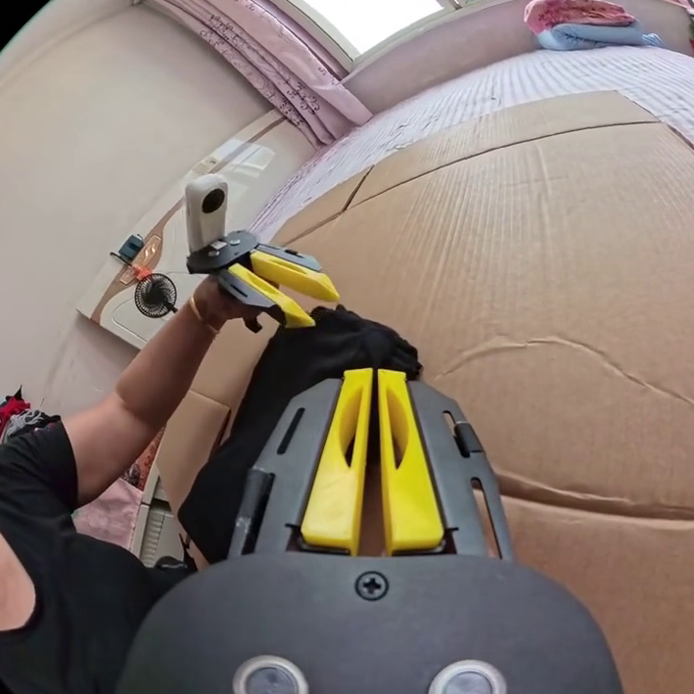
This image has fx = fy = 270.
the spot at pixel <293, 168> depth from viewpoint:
251.4 cm.
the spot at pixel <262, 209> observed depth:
227.7 cm.
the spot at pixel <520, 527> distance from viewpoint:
14.3 cm.
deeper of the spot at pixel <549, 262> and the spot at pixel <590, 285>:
The spot at pixel <549, 262>.
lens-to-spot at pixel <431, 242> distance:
41.1 cm.
